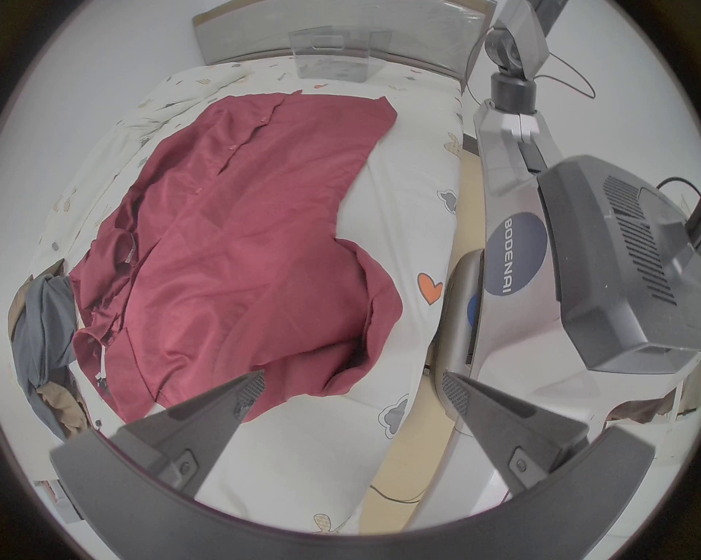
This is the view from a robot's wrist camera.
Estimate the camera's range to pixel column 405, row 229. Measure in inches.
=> 8.4
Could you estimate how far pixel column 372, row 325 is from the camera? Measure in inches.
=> 5.0
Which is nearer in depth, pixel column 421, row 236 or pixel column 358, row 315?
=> pixel column 358, row 315
